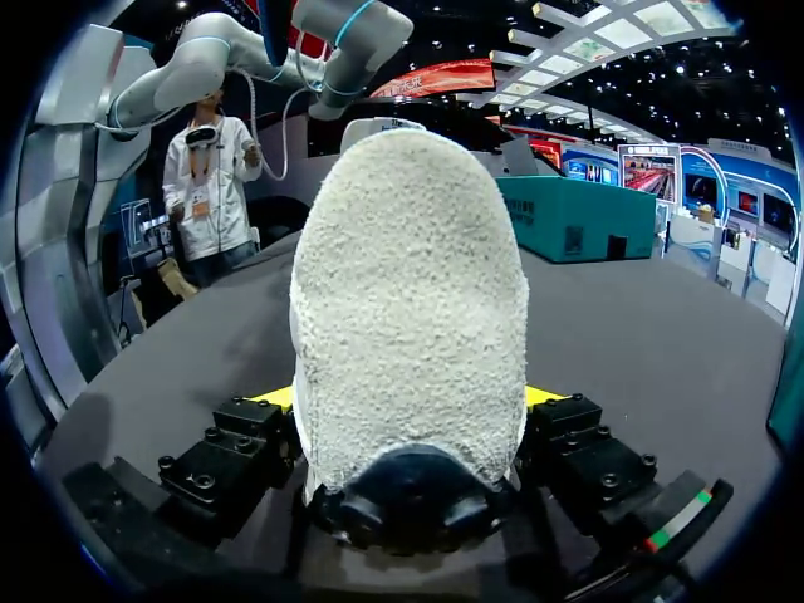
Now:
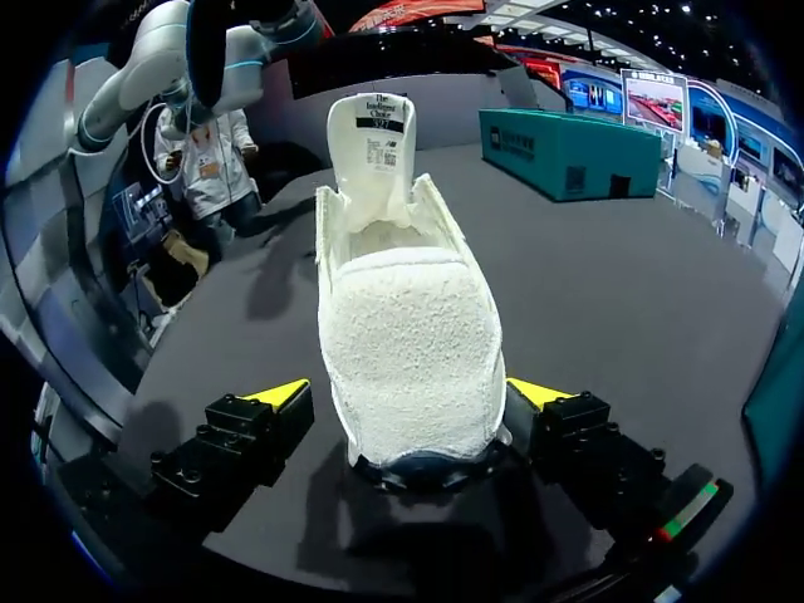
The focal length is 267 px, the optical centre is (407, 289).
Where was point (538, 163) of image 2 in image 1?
[537, 226]
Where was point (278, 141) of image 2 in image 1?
[284, 195]
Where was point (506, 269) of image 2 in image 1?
hidden
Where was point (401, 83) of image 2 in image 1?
hidden
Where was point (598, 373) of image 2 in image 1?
[614, 412]
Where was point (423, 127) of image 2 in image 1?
hidden
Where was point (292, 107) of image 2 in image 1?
[304, 164]
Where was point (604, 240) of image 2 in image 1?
[604, 294]
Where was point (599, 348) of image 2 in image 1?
[612, 388]
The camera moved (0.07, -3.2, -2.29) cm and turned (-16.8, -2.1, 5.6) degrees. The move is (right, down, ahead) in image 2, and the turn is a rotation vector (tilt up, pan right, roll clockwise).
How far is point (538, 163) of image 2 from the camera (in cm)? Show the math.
In image 1: (537, 226)
Lens distortion: too large to triangulate
Estimated depth ≈ 38.6 cm
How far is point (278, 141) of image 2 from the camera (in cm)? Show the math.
In image 1: (284, 195)
Lens distortion: too large to triangulate
Estimated depth ≈ 207.6 cm
